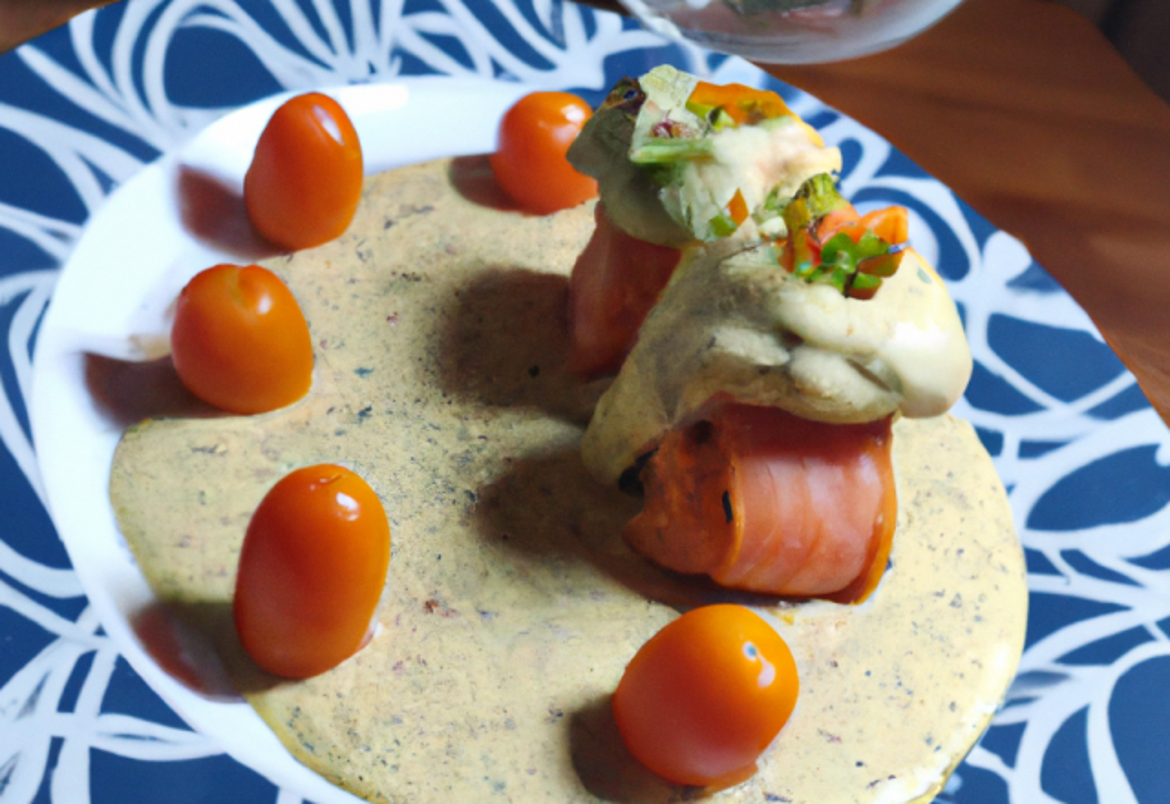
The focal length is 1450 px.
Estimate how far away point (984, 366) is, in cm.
30.1
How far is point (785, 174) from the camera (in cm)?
24.3
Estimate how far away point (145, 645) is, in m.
0.23
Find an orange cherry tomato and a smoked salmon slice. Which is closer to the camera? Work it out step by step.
Orange cherry tomato: at (311, 571), depth ≈ 21.5 cm
Smoked salmon slice: at (770, 503), depth ≈ 23.9 cm
Compare the depths: 21.5 < 23.9
Closer to the camera: orange cherry tomato
